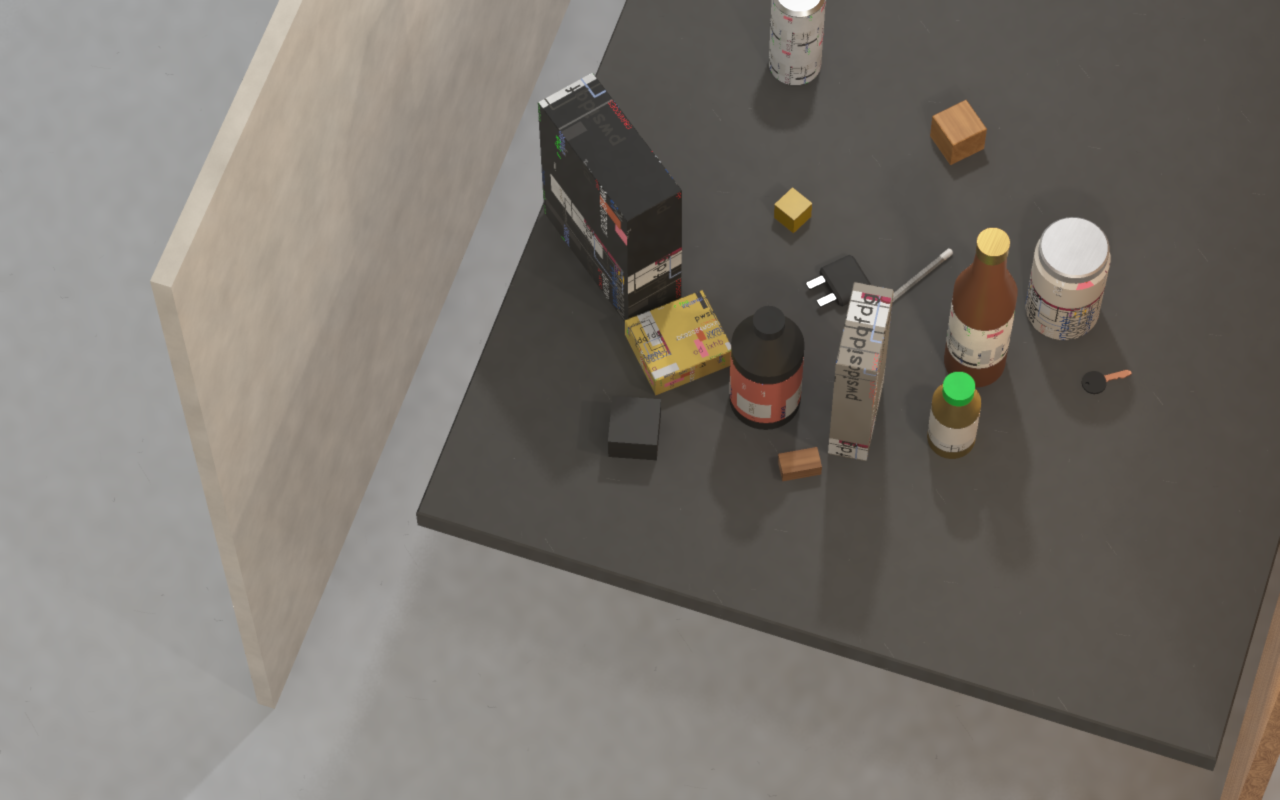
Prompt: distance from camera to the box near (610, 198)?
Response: 342 cm

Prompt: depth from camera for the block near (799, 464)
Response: 351 cm

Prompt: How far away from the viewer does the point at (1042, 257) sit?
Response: 348 cm

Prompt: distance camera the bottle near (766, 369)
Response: 344 cm

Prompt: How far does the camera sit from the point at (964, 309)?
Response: 344 cm

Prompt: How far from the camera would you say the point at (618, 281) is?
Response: 354 cm

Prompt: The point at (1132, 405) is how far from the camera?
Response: 355 cm

